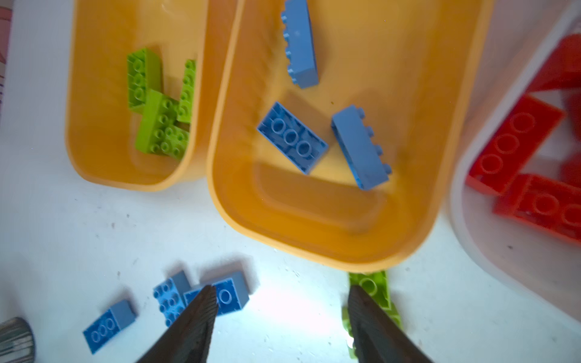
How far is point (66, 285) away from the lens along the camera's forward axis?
310 millimetres

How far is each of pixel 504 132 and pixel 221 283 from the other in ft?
0.880

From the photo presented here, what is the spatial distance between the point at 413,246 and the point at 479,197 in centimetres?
9.5

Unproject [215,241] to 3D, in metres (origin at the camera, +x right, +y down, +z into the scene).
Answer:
(-0.074, 0.067, 0.239)

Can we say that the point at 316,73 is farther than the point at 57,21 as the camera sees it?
No

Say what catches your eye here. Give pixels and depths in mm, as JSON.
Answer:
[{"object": "white plastic tub", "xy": [455, 204], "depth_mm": 118}]

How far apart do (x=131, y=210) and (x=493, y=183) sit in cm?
37.8

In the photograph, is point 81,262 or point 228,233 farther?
point 81,262

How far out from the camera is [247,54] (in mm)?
176

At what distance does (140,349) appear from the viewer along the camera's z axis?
268 mm

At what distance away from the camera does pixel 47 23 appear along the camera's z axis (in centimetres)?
33.1

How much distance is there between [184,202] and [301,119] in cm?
16.8

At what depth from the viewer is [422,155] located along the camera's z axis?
14.6 cm

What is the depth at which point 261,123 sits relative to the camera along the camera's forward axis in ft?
0.639

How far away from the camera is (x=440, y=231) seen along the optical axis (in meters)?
0.176

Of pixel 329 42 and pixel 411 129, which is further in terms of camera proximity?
pixel 329 42

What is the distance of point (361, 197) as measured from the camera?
0.190 metres

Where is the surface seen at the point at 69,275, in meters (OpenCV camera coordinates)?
(-0.318, 0.135, 0.309)
